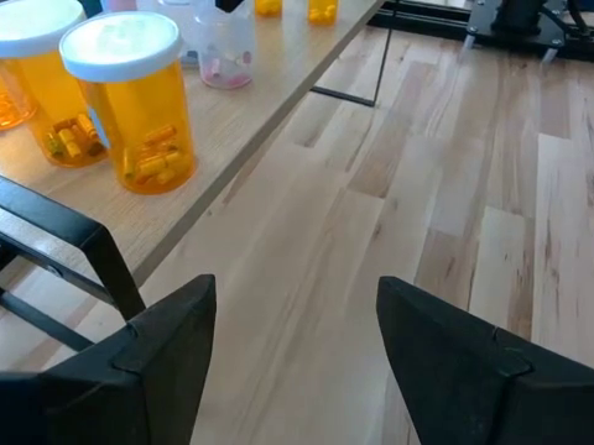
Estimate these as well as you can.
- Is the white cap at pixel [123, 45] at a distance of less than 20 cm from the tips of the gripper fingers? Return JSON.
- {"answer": true}
